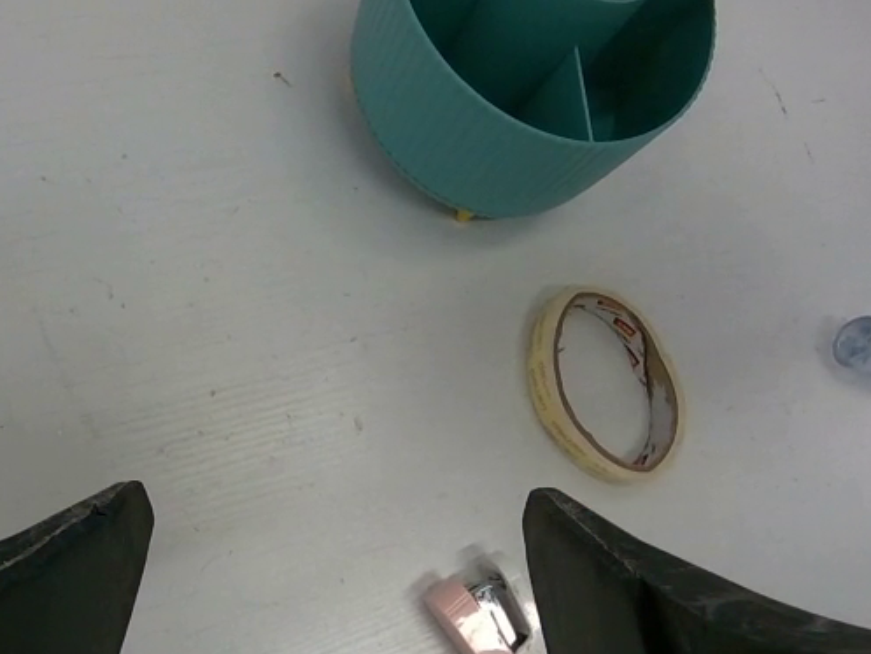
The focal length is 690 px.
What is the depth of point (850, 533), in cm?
39.5
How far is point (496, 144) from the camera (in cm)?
27.7
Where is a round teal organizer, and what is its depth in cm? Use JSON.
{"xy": [447, 92], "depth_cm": 26.6}
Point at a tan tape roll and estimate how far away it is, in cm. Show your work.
Location: (649, 363)
Endpoints: (548, 303), (658, 467)
Apparent span = sqrt((658 - 548)^2 + (467 - 303)^2) = 197 px
Actual span ≈ 10.3 cm
Distance = focal length * actual span / apparent span = 690 * 10.3 / 197 = 36.1 cm
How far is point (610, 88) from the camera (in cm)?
35.3
